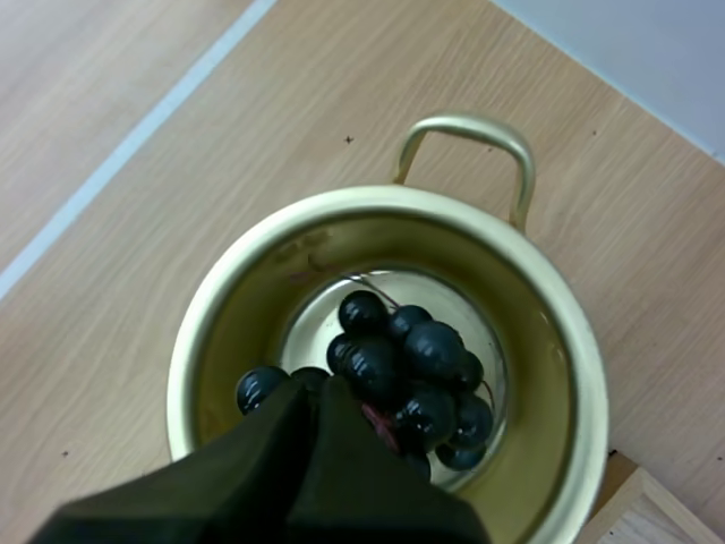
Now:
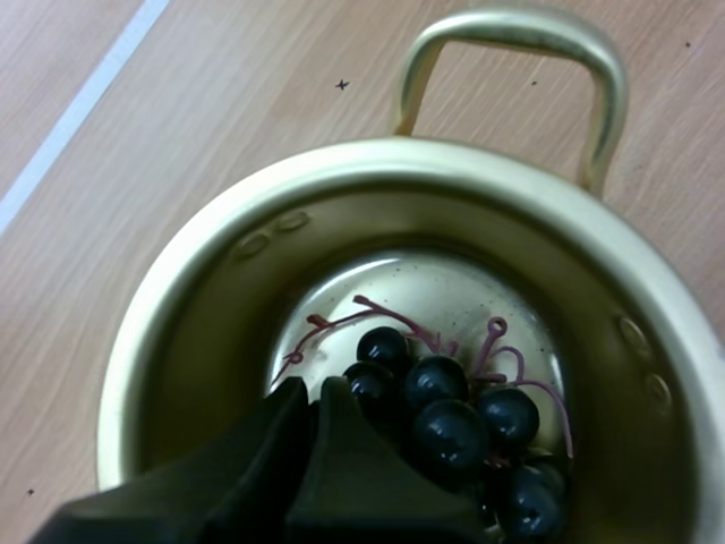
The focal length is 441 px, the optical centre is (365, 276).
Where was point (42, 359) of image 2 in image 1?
[85, 341]
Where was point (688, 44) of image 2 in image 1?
[594, 133]
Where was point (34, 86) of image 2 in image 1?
[97, 120]
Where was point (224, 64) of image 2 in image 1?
[257, 116]
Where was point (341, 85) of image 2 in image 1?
[348, 140]
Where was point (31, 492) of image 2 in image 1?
[65, 454]
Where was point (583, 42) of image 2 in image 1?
[509, 141]
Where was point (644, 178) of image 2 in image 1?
[563, 223]
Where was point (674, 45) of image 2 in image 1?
[585, 133]
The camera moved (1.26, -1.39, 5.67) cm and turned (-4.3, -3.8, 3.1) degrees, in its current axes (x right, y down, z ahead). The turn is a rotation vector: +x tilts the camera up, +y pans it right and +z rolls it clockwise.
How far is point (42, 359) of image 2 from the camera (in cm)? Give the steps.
Match in image 1: (85, 341)
Lens distortion: small
Without the rotation = (85, 341) rotated by (4.3, 3.8, -3.1) degrees = (130, 319)
Disparity in x = 130 − 42 = 88 px
Pixels from centre = 130 − 365 = -235 px
Depth = (focal length × move right − pixels from centre × move ahead) / disparity = (441 × 1.26 − (-235) × 5.67) / 88 = (555.66 − (-1332.45)) / 88 = 1888.11 / 88 = 21.5 cm
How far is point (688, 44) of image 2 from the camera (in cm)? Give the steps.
Match in image 1: (594, 133)
Lens distortion: small
Without the rotation = (594, 133) rotated by (4.3, 3.8, -3.1) degrees = (630, 75)
Disparity in x = 630 − 688 = -58 px
Pixels from centre = 630 − 365 = 265 px
Depth = (focal length × move right − pixels from centre × move ahead) / disparity = (441 × 1.26 − 265 × 5.67) / (-58) = (555.66 − 1502.55) / (-58) = -946.89 / (-58) = 16.3 cm
